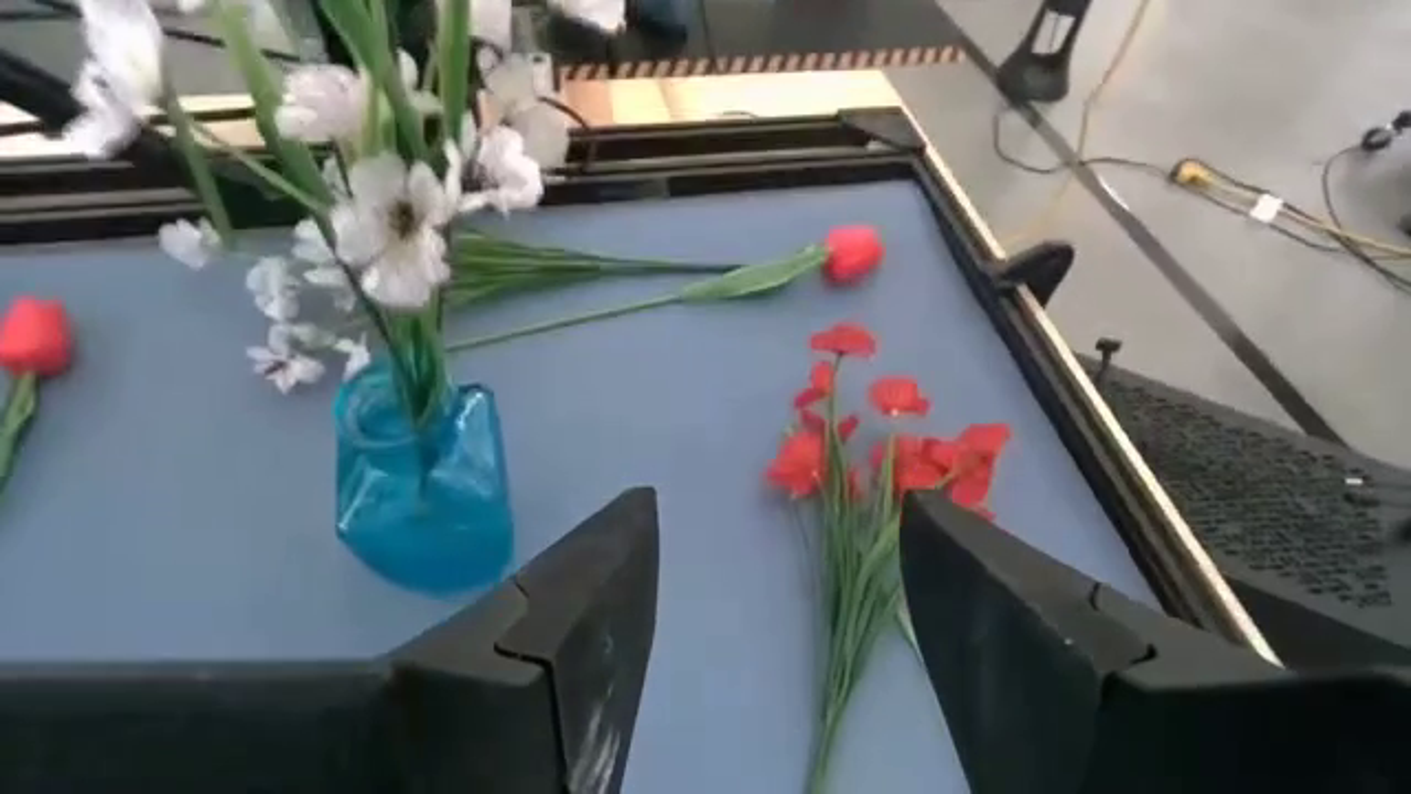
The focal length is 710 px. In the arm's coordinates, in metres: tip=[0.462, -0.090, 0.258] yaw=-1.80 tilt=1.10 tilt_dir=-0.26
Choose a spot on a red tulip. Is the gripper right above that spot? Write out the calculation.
Red tulip: at (849, 254)
Going straight down, the gripper lands: below the image
Gap right in the image ≈ 0.096 m
Gap up in the image ≈ 0.353 m
Image right, in the arm's axes = (cos(yaw), sin(yaw)) = (cos(-1.80), sin(-1.80)) = (-0.227, -0.974)
Image up, in the arm's axes = (-sin(yaw), cos(yaw)) = (0.974, -0.227)
Move = gap right * image right + gap up * image up = 0.096 * (-0.227, -0.974) + 0.353 * (0.974, -0.227) = (0.322, -0.174) m
Goal = tip + move = (0.462, -0.090) + (0.322, -0.174) = (0.784, -0.264) m
Distance to move = sqrt(0.322^2 + (-0.174)^2) = 0.366 m
Lined up (within 0.02 m)? 0.366 >= 0.02, so no
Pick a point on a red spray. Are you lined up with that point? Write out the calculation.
Red spray: at (882, 453)
Going straight down, the gripper lands: below the image
Gap right in the image ≈ 0.099 m
Gap up in the image ≈ 0.192 m
Image right, in the arm's axes = (cos(yaw), sin(yaw)) = (cos(-1.80), sin(-1.80)) = (-0.227, -0.974)
Image up, in the arm's axes = (-sin(yaw), cos(yaw)) = (0.974, -0.227)
Move = gap right * image right + gap up * image up = 0.099 * (-0.227, -0.974) + 0.192 * (0.974, -0.227) = (0.165, -0.140) m
Goal = tip + move = (0.462, -0.090) + (0.165, -0.140) = (0.627, -0.230) m
Distance to move = sqrt(0.165^2 + (-0.140)^2) = 0.216 m
Lined up (within 0.02 m)? 0.216 >= 0.02, so no
